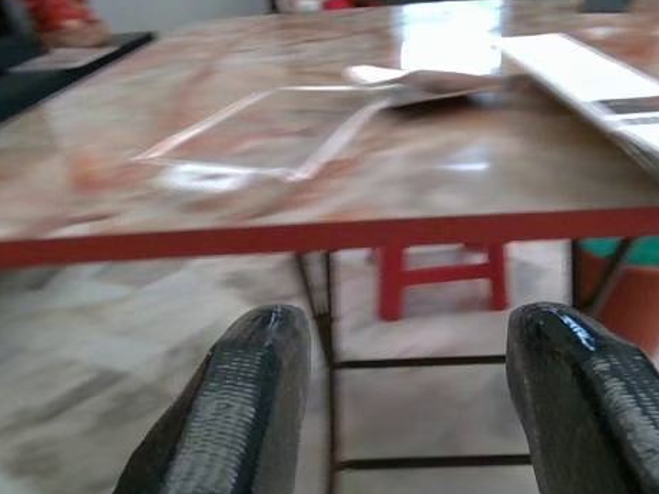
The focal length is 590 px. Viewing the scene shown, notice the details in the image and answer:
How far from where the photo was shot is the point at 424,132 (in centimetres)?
42.2

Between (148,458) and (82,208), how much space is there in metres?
0.326

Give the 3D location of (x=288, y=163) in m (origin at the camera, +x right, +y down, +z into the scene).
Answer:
(-0.026, -0.054, 0.391)

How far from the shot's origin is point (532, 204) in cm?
31.1

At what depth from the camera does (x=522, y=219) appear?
0.307m

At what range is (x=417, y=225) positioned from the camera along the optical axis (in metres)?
0.315

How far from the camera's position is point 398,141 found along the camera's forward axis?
0.411m

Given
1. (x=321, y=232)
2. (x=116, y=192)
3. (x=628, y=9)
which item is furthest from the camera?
(x=628, y=9)

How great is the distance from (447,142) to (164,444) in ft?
1.200

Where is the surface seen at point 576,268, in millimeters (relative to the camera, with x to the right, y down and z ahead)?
(360, 32, 821)

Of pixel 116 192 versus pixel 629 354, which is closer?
pixel 629 354

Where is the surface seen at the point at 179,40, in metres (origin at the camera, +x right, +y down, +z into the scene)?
(-0.219, -0.303, 0.889)

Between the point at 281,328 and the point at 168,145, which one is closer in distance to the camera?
the point at 281,328

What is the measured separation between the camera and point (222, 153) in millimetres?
419

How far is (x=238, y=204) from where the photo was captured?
0.342 m

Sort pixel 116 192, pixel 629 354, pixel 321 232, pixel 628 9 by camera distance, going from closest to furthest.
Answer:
1. pixel 629 354
2. pixel 321 232
3. pixel 116 192
4. pixel 628 9

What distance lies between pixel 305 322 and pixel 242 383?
34 mm

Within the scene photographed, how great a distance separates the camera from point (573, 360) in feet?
0.235

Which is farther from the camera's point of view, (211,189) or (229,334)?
(211,189)

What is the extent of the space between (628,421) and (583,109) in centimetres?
32.9

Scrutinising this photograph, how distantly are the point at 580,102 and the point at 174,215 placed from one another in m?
0.254

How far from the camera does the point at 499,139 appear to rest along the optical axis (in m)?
0.399

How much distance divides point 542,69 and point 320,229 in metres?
0.230
